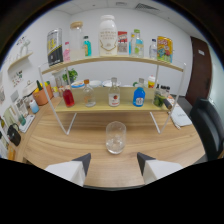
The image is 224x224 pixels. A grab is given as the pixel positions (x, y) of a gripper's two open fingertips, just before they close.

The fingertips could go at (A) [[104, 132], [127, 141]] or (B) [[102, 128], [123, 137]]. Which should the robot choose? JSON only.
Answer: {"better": "A", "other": "finger_hits_object"}

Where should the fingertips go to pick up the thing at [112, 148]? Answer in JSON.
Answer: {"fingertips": [[103, 134], [128, 134]]}

